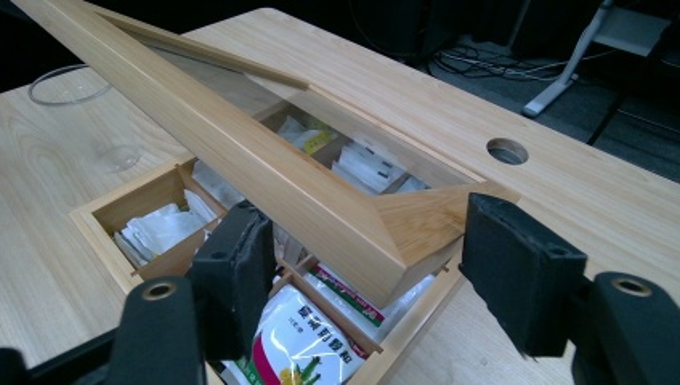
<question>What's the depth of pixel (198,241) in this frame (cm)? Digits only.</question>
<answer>23.5</answer>
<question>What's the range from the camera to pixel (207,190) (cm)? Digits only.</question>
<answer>28.4</answer>
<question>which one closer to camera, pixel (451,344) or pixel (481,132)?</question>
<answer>pixel (451,344)</answer>
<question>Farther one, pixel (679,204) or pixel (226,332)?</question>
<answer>pixel (679,204)</answer>
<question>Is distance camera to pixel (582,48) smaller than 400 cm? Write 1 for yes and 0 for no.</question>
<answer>1</answer>
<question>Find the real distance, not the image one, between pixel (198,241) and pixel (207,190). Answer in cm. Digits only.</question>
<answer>6.1</answer>
